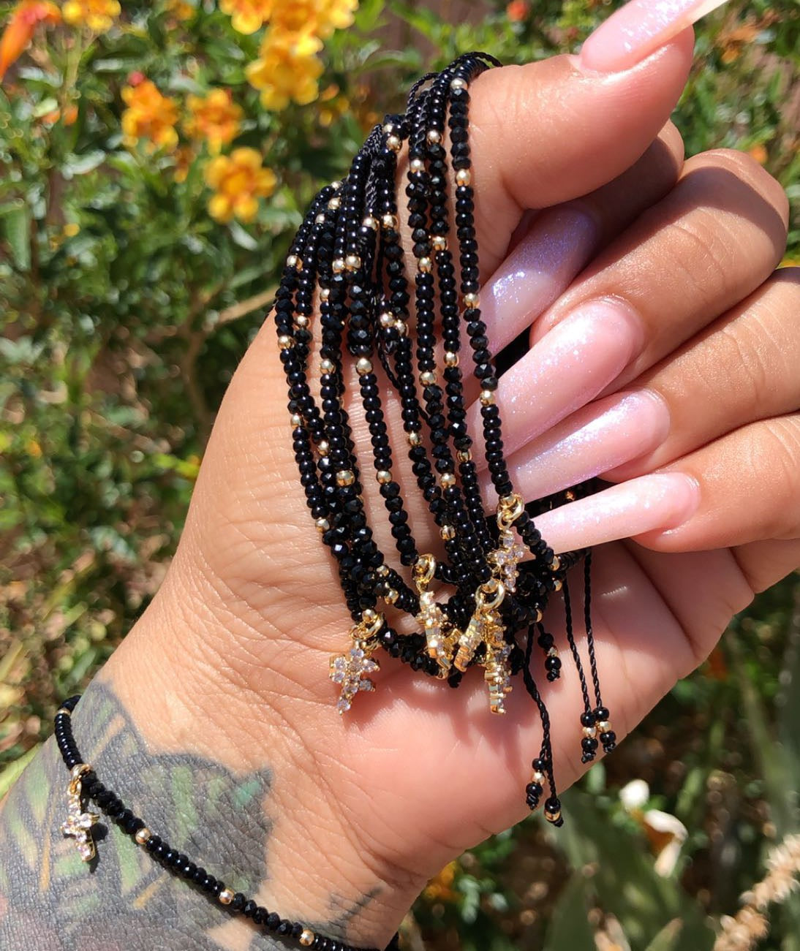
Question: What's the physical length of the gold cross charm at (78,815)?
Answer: 1.5 centimeters

